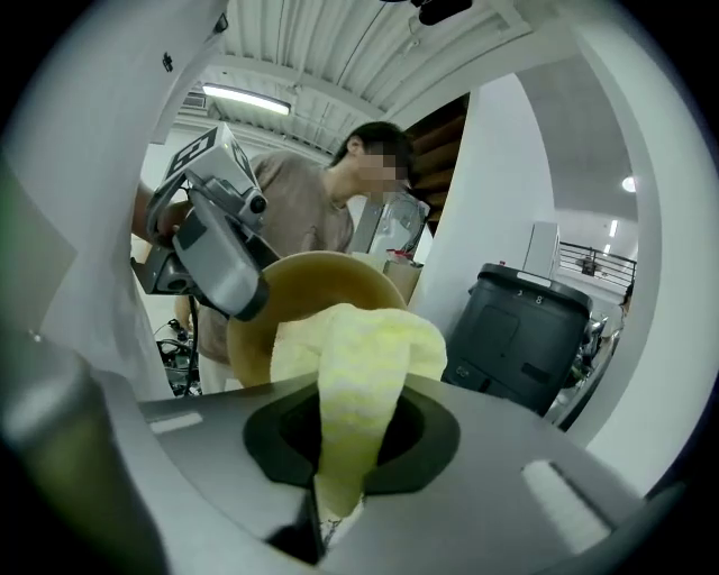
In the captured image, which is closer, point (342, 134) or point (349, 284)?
point (349, 284)

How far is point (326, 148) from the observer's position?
255.6cm

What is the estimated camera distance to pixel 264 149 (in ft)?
7.298

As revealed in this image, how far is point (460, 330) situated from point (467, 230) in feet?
1.787

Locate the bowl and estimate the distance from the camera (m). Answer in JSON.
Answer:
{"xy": [309, 294], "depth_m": 0.111}

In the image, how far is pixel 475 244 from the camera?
2.885 feet

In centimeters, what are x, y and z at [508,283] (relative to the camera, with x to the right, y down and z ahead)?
(59.6, -0.4, 54.9)

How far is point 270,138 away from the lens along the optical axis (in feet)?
6.766

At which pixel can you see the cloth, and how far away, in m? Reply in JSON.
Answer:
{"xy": [357, 388], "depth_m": 0.076}

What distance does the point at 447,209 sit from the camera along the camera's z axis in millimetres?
806

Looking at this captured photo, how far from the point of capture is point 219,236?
0.071 meters

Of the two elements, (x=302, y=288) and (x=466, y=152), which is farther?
(x=466, y=152)

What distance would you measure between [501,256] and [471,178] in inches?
25.85

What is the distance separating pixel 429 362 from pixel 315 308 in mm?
86

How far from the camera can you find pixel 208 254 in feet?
0.226

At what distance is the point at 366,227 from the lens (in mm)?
1688

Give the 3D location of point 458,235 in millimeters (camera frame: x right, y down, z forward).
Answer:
(530, -262, 805)

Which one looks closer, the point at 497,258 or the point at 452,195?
the point at 452,195
